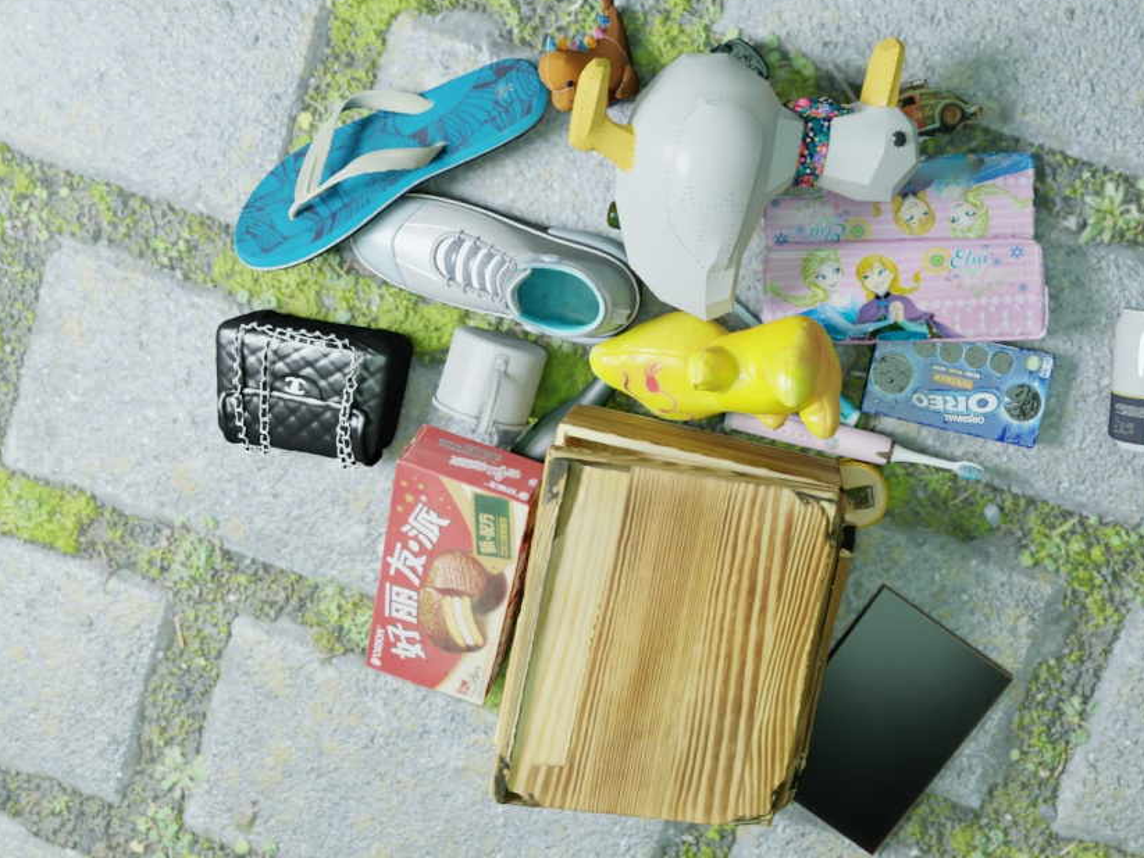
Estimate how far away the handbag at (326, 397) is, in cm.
108.1
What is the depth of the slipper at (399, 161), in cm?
105.0
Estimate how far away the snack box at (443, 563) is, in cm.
107.6
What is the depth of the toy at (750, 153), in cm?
97.2
